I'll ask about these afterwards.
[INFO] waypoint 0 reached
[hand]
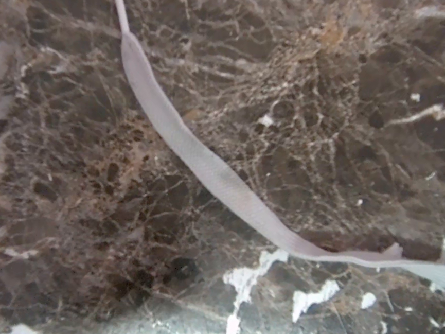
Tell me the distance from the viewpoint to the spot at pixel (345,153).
13 cm.
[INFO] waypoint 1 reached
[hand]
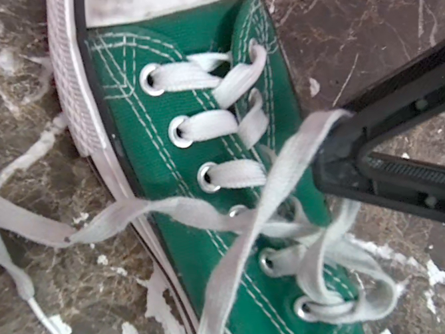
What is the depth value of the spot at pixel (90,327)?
16 cm.
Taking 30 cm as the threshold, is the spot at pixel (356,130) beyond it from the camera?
No.
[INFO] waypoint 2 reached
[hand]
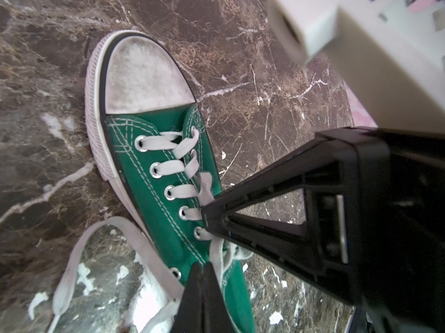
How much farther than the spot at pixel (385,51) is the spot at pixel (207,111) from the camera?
13 cm.
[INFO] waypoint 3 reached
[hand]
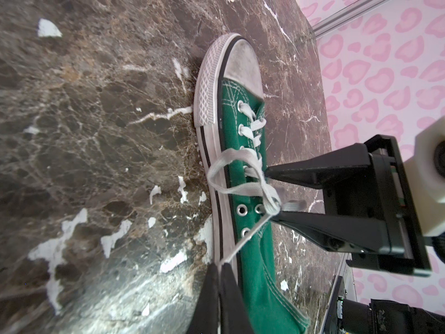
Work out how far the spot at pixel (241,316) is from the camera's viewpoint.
6 cm.
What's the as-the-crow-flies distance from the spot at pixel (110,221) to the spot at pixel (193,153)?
8 cm.
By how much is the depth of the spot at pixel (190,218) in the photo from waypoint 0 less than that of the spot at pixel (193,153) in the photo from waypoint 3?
4 cm.
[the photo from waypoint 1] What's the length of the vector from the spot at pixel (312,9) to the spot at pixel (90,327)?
18 cm.
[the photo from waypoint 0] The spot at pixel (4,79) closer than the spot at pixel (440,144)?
Yes.
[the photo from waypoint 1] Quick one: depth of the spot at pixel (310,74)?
23 cm.
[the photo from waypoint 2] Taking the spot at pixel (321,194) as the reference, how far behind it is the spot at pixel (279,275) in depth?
17 cm.
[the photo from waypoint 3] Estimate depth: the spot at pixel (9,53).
8 cm.
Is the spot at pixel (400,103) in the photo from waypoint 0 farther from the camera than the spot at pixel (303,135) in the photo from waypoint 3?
No.
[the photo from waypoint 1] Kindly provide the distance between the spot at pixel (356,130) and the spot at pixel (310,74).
10 cm.
